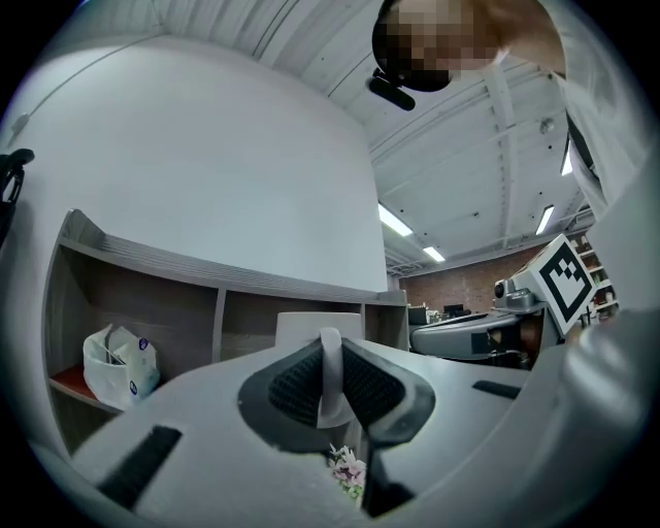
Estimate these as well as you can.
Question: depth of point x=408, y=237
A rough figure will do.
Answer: 3150mm

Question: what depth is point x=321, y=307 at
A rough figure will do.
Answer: 455mm

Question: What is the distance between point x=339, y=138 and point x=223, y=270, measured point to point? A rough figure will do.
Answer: 979mm

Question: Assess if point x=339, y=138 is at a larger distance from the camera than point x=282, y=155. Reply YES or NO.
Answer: YES

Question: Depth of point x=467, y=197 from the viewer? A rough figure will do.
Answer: 1922mm

